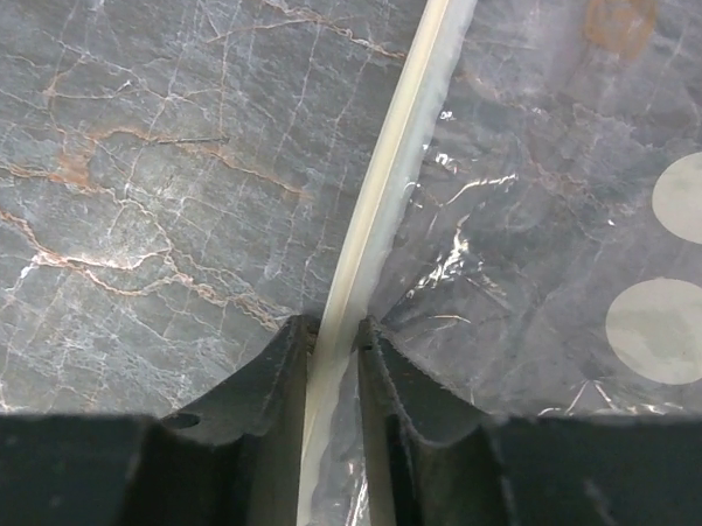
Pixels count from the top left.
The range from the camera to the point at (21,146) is 14.5 centimetres.
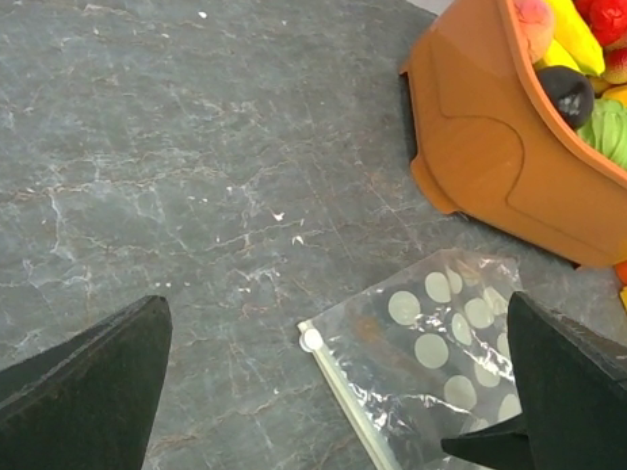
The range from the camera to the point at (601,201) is 55.9 centimetres.
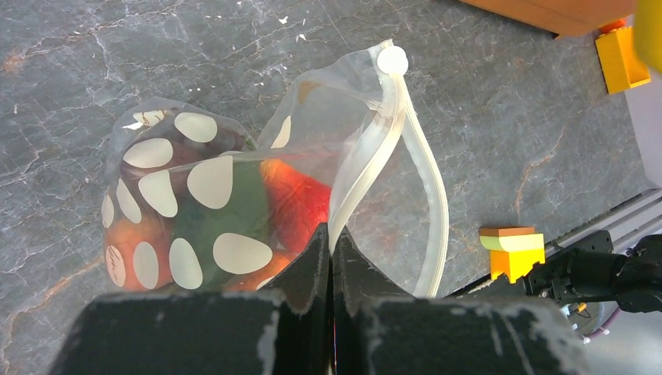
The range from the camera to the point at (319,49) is 36.8 centimetres.
